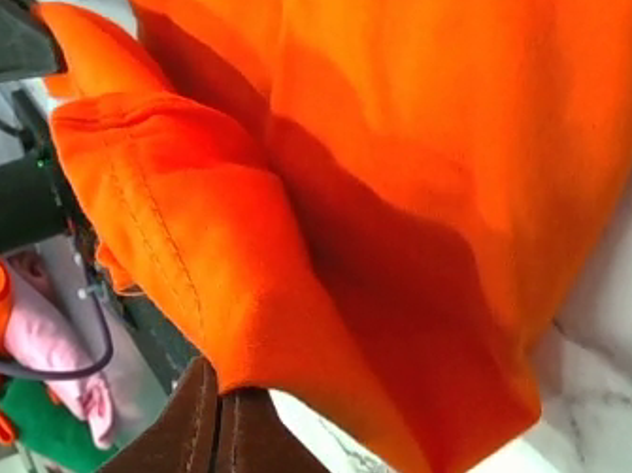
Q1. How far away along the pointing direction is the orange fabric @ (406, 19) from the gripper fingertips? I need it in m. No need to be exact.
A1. around 0.03 m

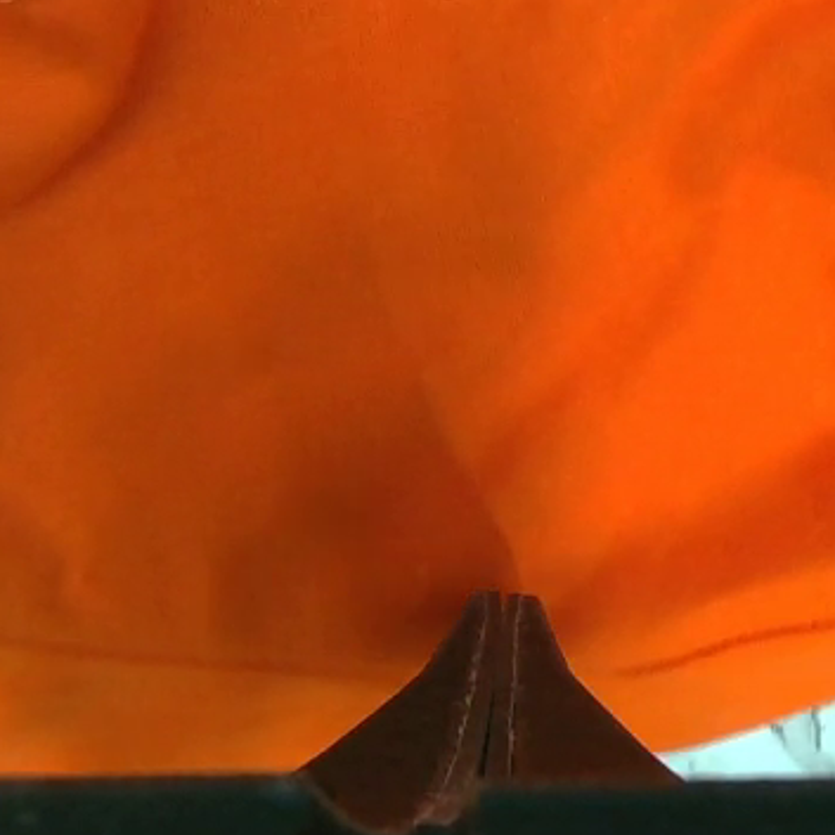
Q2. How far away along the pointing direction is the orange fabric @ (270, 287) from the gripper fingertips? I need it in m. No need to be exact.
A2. around 0.03 m

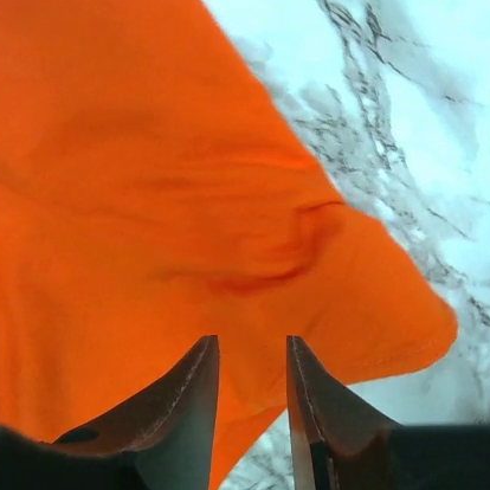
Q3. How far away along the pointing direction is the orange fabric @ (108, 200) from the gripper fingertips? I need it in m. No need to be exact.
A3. around 0.08 m

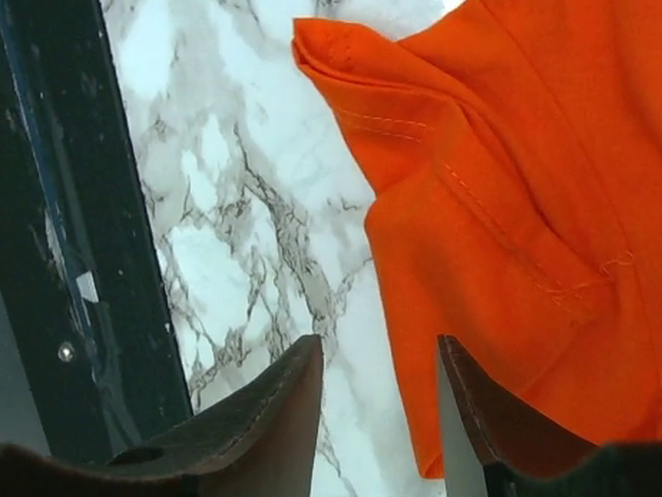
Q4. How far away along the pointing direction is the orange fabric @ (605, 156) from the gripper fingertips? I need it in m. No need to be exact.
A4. around 0.06 m

